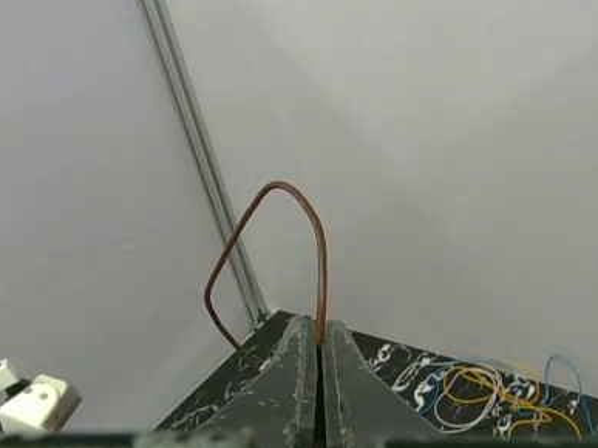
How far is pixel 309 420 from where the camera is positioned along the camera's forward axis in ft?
0.28

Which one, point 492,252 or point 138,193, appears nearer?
point 492,252

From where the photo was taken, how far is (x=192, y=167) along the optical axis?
1090 mm

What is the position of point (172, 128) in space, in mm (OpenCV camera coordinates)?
(-214, -160, 1044)

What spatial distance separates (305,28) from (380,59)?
0.390 feet

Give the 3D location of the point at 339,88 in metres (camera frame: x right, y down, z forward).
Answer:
(0.056, -0.186, 0.843)

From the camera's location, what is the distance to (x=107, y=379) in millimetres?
1008

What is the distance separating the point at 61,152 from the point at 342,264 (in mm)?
477

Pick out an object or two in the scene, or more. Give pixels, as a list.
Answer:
- thin brown cable [323, 264]

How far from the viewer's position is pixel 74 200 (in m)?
0.93

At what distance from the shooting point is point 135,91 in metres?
0.98

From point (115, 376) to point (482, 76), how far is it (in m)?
0.75

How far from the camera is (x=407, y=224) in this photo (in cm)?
89.9

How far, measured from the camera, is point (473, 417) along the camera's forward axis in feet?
2.85

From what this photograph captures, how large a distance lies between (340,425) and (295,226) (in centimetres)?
97.5

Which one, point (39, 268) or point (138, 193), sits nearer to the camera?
point (39, 268)

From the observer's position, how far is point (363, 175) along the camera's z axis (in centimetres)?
90.0
